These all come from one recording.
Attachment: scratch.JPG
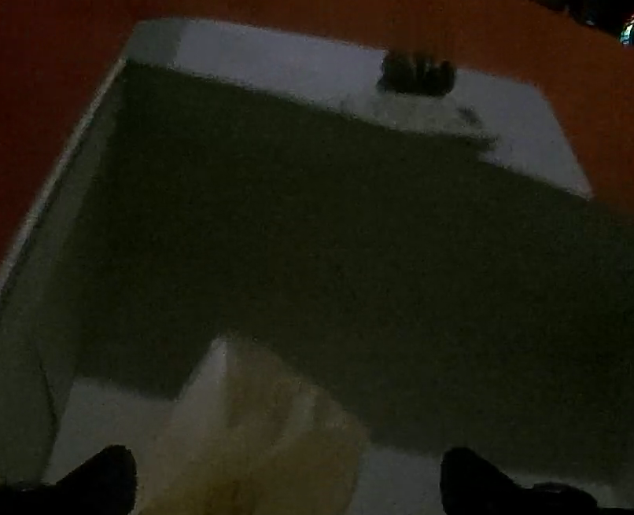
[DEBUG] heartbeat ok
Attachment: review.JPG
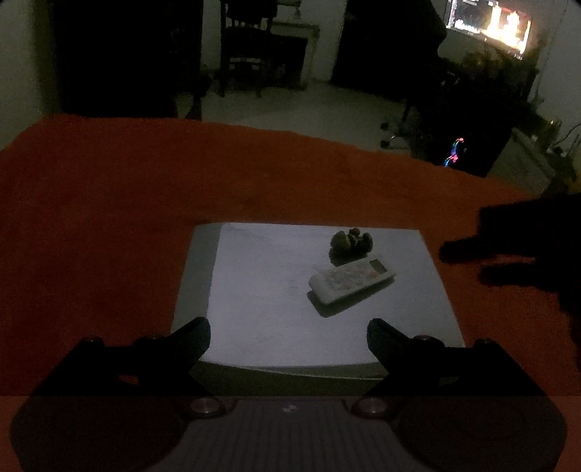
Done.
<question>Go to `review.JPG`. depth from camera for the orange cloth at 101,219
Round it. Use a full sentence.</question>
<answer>The distance between the lens and the orange cloth at 101,219 is 43 cm.</answer>
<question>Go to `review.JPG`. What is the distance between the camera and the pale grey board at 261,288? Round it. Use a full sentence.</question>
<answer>The camera sees the pale grey board at 261,288 at a depth of 38 cm.</answer>
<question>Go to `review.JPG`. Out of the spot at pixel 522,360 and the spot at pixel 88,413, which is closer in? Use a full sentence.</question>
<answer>Looking at the spot at pixel 522,360 and the spot at pixel 88,413, the camera sits closer to the spot at pixel 88,413.</answer>
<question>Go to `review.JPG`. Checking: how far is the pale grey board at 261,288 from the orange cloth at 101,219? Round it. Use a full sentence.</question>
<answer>A string stretched from the pale grey board at 261,288 to the orange cloth at 101,219 would measure 32 cm.</answer>
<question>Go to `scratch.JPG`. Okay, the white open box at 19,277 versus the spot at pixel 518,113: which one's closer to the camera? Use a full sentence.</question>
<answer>Between the white open box at 19,277 and the spot at pixel 518,113, the one more in the foreground is the white open box at 19,277.</answer>
